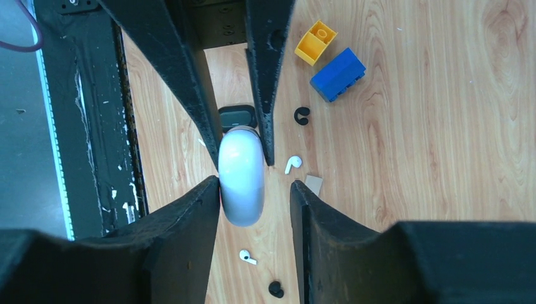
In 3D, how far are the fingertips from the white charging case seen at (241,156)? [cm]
~2.2cm

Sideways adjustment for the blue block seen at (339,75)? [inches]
Right: 4.1in

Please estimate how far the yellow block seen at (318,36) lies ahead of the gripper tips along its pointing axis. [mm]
~259mm

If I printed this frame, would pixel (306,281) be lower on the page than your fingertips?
Yes

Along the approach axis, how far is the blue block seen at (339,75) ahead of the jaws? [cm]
~22.9cm

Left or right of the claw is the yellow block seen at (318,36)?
Right

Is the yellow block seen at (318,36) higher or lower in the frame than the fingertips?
Higher

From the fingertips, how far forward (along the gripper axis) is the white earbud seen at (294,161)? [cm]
~16.4cm

